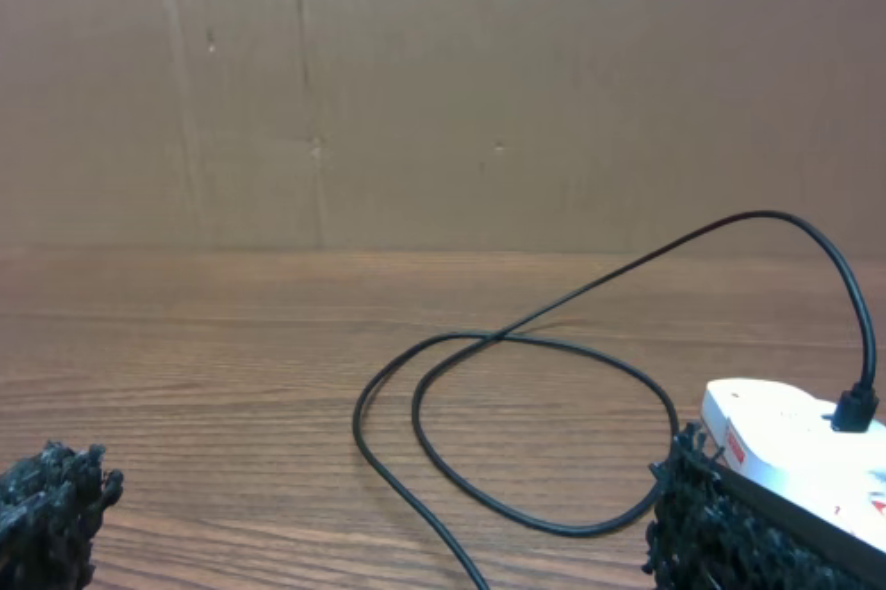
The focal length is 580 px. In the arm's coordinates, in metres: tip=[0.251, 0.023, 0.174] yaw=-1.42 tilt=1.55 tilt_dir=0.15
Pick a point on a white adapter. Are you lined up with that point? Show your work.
White adapter: pixel (831, 471)
Going straight down, the gripper lands: below the picture
Error right in the picture ~ 0.195 m
Error up in the picture ~ 0.124 m
Picture right, in the arm's axes = (cos(yaw), sin(yaw)) = (cos(-1.42), sin(-1.42)) = (0.150, -0.989)
Picture up, in the arm's axes = (-sin(yaw), cos(yaw)) = (0.989, 0.150)
Move = error right * picture right + error up * picture up = 0.195 * (0.150, -0.989) + 0.124 * (0.989, 0.150) = (0.152, -0.174) m
Goal = tip + move = (0.251, 0.023) + (0.152, -0.174) = (0.403, -0.151) m
Length of the move = sqrt(0.152**2 + (-0.174)**2) = 0.231 m
Lined up (within 0.02 m)? 0.231 >= 0.02, so no
